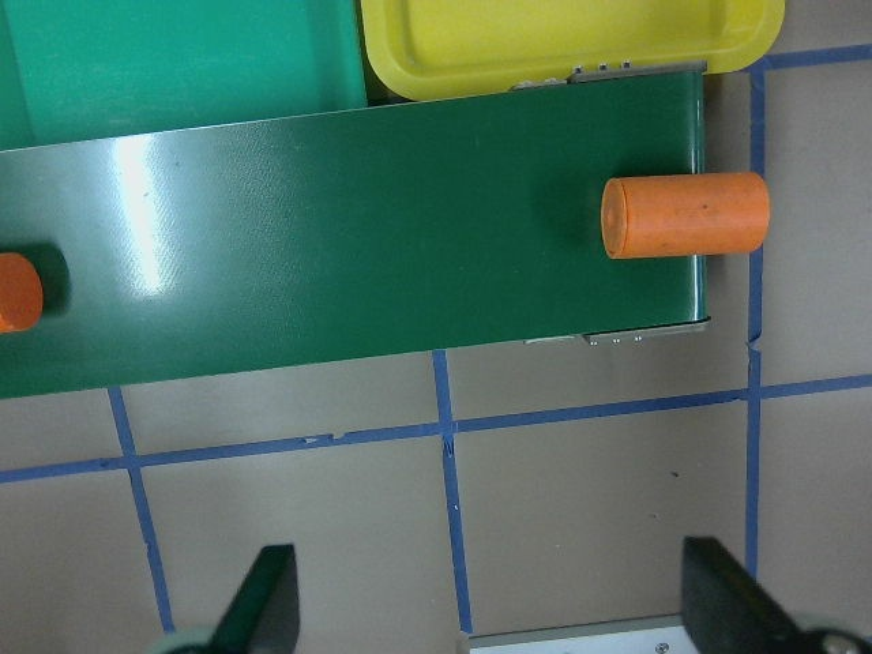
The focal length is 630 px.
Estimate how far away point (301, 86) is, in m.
0.43
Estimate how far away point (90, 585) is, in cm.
51.7
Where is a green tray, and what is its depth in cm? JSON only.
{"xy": [91, 68], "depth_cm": 42.2}
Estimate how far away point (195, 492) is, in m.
0.50
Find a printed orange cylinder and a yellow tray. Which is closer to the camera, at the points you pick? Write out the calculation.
Printed orange cylinder: pixel (713, 211), depth ≈ 35.0 cm
Yellow tray: pixel (431, 48), depth ≈ 42.4 cm
Compare the depths: 35.0 < 42.4
Closer to the camera: printed orange cylinder
